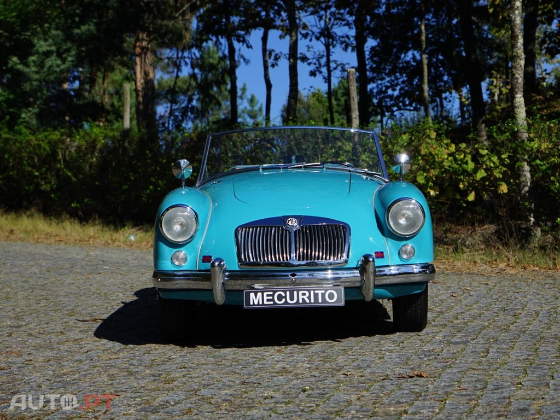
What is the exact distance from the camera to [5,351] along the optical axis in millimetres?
5266

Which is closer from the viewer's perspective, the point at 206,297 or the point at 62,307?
the point at 206,297

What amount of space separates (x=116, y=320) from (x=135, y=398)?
2.61 metres

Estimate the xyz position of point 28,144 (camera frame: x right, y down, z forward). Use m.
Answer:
(-5.53, -1.45, 16.45)

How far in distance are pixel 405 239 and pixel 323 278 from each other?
0.69 meters

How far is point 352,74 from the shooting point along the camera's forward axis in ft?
41.5

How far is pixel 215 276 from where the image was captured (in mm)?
4938

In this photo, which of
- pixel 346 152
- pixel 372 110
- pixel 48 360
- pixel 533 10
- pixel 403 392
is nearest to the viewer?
pixel 403 392

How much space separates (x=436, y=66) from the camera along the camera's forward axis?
119ft

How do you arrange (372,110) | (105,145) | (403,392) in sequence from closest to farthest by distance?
(403,392), (105,145), (372,110)

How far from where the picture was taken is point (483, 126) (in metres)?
15.4

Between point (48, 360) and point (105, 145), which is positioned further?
point (105, 145)

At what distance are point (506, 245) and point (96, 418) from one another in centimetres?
762

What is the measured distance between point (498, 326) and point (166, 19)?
21698 mm

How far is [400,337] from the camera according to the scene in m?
5.38

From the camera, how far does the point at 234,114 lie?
2983 centimetres

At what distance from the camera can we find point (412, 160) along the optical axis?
10617 millimetres

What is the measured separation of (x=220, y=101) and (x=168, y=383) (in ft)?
103

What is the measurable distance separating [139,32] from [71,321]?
70.4 ft

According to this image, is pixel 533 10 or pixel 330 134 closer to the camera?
pixel 330 134

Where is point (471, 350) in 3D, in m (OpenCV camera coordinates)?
(1.24, 0.92, 4.86)

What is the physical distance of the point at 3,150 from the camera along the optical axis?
17.0m

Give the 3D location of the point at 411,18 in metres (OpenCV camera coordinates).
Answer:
(5.09, -7.43, 28.97)
